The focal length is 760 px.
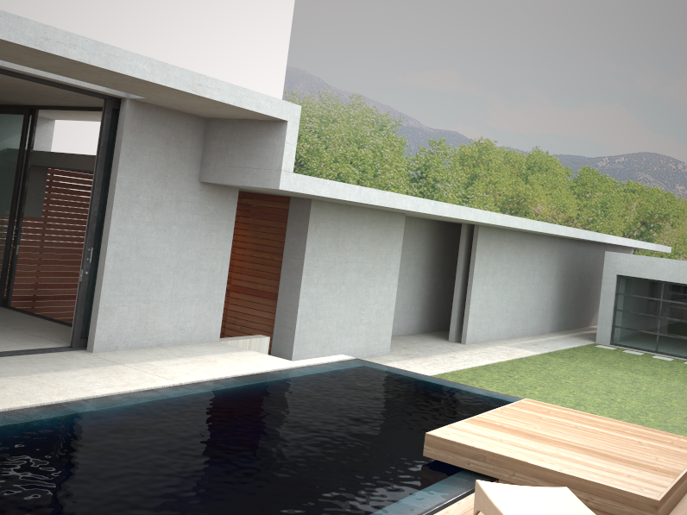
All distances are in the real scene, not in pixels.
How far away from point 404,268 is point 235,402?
36.8 feet

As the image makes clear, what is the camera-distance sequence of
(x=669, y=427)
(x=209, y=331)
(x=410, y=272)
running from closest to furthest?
(x=209, y=331), (x=669, y=427), (x=410, y=272)

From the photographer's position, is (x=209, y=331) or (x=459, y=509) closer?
(x=459, y=509)

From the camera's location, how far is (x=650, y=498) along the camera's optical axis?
19.5ft

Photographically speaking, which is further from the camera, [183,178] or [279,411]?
[183,178]

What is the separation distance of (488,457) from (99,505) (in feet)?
10.5

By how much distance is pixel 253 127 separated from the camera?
34.0ft

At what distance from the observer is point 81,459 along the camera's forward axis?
19.8ft

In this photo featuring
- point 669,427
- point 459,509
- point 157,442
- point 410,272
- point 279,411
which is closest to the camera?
point 459,509

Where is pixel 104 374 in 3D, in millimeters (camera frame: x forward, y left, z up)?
(8773, 2679, -1307)

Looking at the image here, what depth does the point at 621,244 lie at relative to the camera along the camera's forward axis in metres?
24.7

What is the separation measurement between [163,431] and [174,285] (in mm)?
4097

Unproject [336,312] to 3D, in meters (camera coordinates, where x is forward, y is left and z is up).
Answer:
(14.24, 0.13, -1.01)

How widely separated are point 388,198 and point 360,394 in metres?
4.02

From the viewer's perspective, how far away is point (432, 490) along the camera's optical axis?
20.6ft

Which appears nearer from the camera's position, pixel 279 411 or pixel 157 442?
pixel 157 442

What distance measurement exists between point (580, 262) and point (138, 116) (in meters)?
19.7

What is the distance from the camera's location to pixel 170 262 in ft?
35.1

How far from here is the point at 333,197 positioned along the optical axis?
1111 centimetres

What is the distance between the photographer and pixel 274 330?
13.6 meters

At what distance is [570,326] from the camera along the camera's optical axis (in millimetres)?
26009

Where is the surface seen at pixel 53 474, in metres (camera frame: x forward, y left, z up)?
(5.67, 2.07, -1.54)

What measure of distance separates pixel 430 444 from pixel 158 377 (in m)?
3.52
